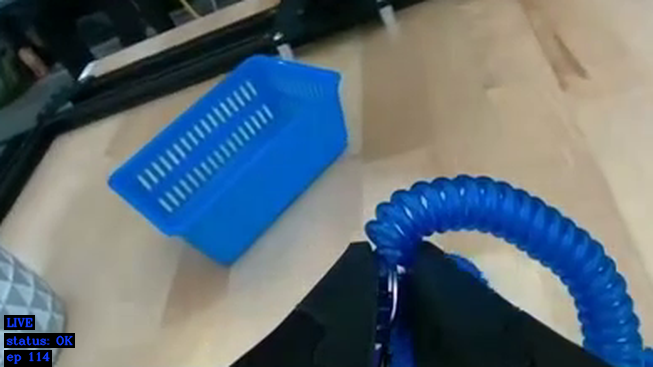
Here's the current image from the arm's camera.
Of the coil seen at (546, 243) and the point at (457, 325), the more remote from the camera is the coil seen at (546, 243).
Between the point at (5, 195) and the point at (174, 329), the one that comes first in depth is the point at (174, 329).
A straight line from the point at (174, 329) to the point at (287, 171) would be 12.4 cm long.
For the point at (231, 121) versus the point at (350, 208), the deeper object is the point at (231, 121).
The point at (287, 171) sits 36.8 cm from the camera.
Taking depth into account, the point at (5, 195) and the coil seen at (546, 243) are 60.1 cm apart.
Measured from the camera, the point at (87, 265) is 44.0 cm away.
